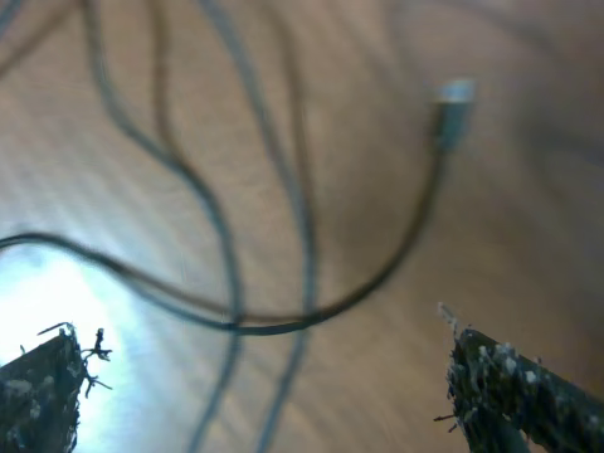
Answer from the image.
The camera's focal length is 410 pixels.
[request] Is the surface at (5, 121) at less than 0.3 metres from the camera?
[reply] yes
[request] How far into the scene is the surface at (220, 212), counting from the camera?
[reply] The camera is 0.220 metres from the surface at (220, 212).
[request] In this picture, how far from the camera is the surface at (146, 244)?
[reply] It's about 0.216 metres away.
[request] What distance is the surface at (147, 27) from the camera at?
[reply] Approximately 0.215 metres.
